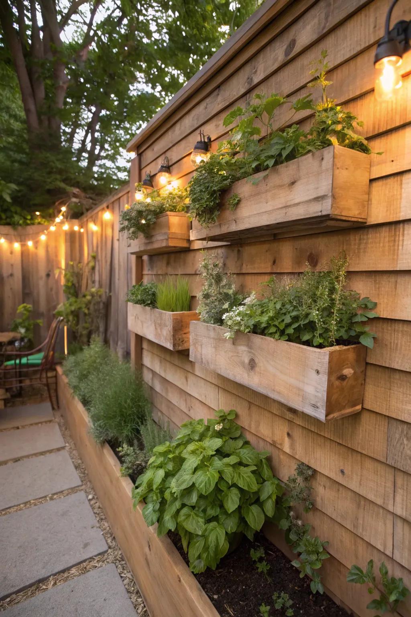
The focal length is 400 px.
When the green seat cushion and the wall-mounted planter box at column 296, row 199 are compared by distance to the camera, the closer is the wall-mounted planter box.
Measured point to point, the green seat cushion at column 27, row 361 and the wall-mounted planter box at column 296, row 199 are 3.74 metres apart.
